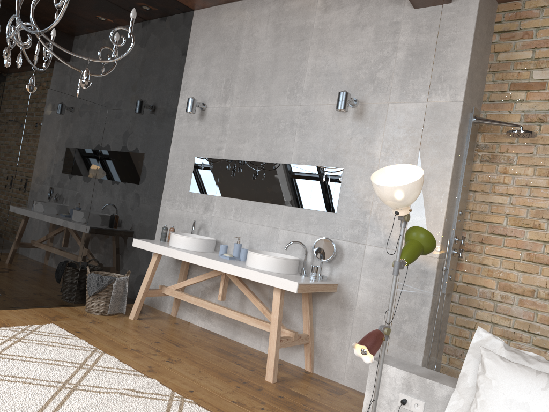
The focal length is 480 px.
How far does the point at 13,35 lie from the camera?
2.73 m

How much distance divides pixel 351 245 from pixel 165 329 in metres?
1.94

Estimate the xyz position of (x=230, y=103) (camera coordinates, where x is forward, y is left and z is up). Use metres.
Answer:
(4.85, 0.45, 1.04)

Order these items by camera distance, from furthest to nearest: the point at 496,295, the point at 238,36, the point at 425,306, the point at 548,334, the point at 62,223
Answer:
1. the point at 238,36
2. the point at 62,223
3. the point at 425,306
4. the point at 496,295
5. the point at 548,334

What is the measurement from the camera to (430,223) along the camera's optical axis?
2786 millimetres

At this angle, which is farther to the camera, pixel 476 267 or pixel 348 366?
pixel 348 366

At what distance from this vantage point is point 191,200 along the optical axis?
5048 millimetres

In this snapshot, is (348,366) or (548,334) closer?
(548,334)

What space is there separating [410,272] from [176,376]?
1.74 metres

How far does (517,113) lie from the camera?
2.57m

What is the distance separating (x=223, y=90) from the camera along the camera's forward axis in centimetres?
495

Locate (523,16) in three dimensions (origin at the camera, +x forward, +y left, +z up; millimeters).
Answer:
(2606, -1365, 1036)

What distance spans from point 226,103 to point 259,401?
117 inches

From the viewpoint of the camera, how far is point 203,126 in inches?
200

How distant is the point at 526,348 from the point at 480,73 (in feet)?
4.96

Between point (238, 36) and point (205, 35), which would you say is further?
point (205, 35)

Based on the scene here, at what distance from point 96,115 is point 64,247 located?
4.29 feet

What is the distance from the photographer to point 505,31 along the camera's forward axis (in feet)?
8.71

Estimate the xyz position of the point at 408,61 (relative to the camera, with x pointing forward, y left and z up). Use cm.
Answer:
(369, -104, 112)

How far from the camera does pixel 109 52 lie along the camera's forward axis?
15.3 feet

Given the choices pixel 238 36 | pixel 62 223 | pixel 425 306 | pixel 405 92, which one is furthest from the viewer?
pixel 238 36

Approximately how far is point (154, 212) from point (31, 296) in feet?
4.91

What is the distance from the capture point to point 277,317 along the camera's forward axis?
11.7 feet
